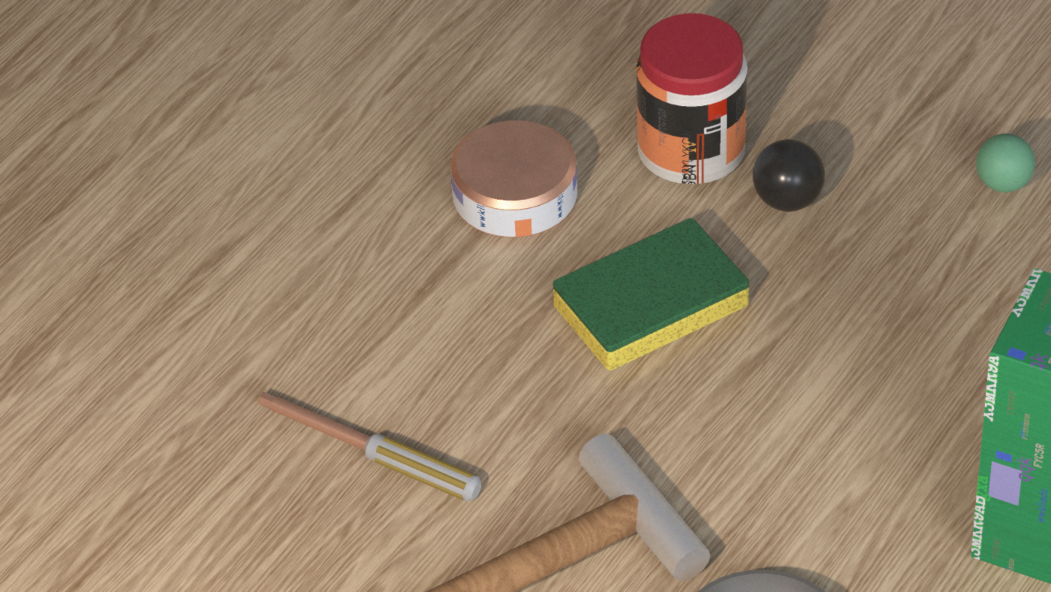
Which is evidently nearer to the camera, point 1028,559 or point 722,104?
point 1028,559

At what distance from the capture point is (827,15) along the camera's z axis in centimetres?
253.8

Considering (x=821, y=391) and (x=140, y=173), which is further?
(x=140, y=173)

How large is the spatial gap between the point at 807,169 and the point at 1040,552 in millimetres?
342

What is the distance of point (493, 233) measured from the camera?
2.393 metres

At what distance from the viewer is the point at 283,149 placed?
8.082ft

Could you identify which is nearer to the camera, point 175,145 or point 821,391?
point 821,391

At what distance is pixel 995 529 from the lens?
7.113ft

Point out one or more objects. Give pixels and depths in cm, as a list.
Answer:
- screwdriver (386,451): 225.0 cm
- can (513,179): 238.6 cm

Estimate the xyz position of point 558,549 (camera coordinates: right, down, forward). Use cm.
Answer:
(2.0, 15.5, 218.3)

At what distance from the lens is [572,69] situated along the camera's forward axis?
2508mm

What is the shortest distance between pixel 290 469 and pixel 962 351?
1.452ft

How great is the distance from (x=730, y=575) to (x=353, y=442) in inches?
10.39

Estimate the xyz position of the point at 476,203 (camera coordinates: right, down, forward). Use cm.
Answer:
(-3.3, -6.1, 238.0)

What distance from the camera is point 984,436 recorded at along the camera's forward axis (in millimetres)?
2113

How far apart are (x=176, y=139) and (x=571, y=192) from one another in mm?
287

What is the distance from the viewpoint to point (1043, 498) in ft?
6.983

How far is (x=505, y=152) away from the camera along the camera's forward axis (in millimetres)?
2404
